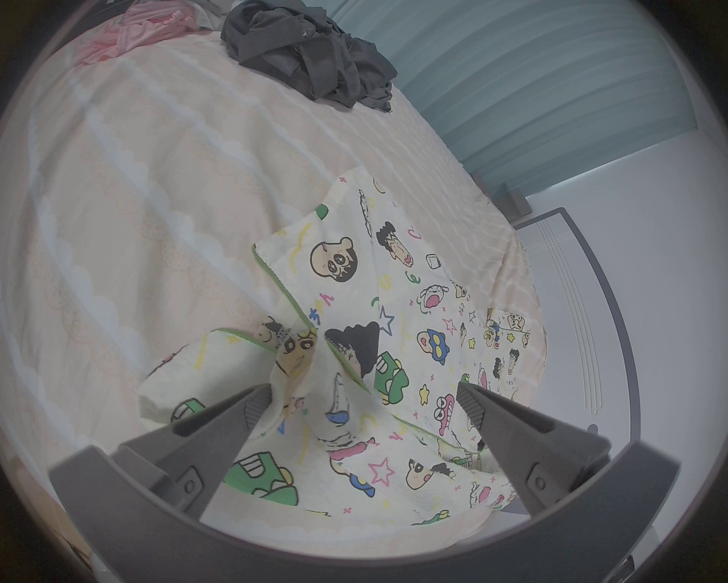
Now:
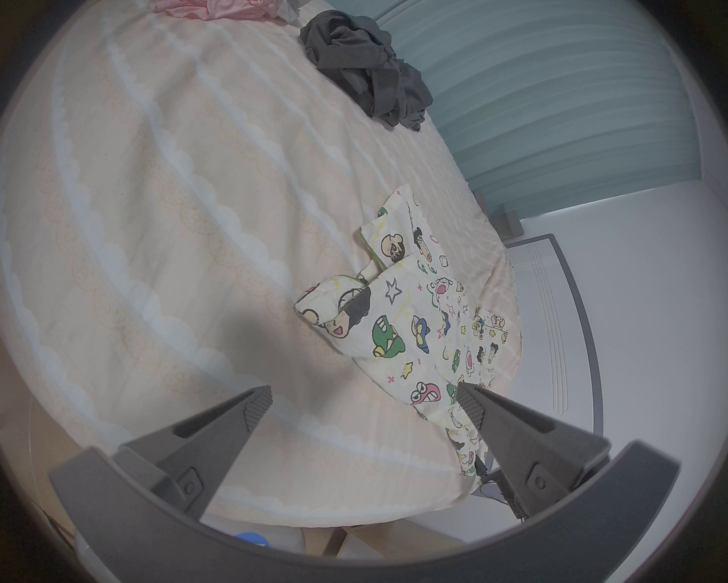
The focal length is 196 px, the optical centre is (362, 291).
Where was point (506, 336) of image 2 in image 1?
[528, 337]
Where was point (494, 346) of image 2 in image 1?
[514, 353]
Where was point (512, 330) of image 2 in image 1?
[534, 329]
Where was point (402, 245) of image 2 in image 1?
[353, 253]
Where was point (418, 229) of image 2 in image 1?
[387, 224]
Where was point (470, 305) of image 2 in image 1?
[479, 309]
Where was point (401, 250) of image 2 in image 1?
[352, 261]
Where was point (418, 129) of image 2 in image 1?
[388, 109]
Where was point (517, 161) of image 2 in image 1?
[512, 134]
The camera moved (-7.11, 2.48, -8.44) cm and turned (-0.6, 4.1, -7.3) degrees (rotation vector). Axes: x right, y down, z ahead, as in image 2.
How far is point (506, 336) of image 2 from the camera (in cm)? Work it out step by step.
Match in image 1: (528, 337)
Lens distortion: too large to triangulate
Depth by eye ≈ 50.7 cm
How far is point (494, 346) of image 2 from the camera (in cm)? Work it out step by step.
Match in image 1: (514, 353)
Lens distortion: too large to triangulate
Depth by eye ≈ 48.6 cm
